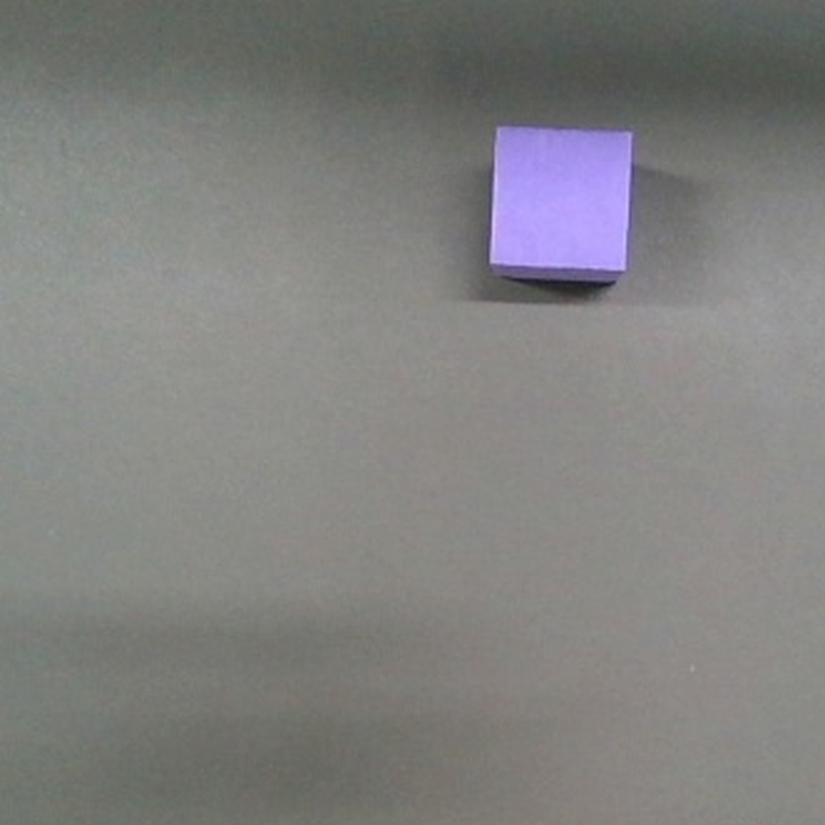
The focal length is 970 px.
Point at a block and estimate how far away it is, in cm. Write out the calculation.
Pixel: (565, 180)
Edges: (557, 278), (564, 129)
Size in the image = √((564 - 557)² + (278 - 129)²) = 149 px
Physical size ≈ 6.5 cm
Distance = focal length × physical size / size in the image = 970 × 6.5 / 149 = 42.3 cm
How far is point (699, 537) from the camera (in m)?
0.512
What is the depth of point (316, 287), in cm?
49.4
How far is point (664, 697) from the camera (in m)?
0.527
